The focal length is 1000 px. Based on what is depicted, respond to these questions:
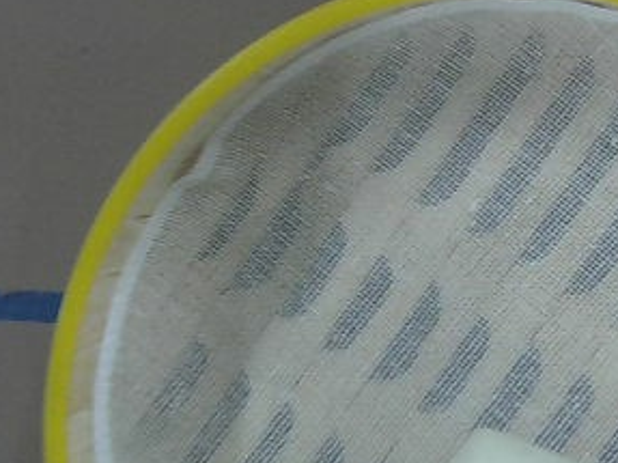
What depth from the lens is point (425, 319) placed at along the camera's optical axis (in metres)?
0.273

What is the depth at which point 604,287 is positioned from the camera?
262mm

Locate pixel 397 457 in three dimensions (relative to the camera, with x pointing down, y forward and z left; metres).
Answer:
(0.062, 0.276, -0.024)

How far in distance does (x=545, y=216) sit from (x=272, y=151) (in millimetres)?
77

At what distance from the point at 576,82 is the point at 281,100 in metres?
0.079

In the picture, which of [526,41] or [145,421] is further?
[145,421]

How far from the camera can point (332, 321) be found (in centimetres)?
27.8

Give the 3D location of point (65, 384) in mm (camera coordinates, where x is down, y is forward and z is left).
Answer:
(37, 254, 59)

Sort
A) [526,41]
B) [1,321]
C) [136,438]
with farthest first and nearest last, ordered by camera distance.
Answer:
[1,321]
[136,438]
[526,41]

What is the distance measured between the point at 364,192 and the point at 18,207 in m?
0.118

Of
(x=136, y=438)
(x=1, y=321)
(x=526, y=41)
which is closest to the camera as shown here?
(x=526, y=41)

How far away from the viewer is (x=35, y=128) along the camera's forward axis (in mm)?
324

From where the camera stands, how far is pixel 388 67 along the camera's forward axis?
0.879 feet

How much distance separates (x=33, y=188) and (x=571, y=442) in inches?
7.14

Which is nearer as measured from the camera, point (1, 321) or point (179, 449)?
point (179, 449)

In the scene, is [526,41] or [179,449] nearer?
[526,41]

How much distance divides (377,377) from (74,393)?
79mm

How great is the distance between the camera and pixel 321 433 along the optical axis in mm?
280

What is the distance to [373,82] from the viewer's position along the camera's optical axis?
0.270 m

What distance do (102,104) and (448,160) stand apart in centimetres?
11.5

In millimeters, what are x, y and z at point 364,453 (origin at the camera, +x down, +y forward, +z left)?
(61, 278, -16)

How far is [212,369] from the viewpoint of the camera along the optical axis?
0.285 metres

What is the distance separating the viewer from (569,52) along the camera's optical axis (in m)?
0.257
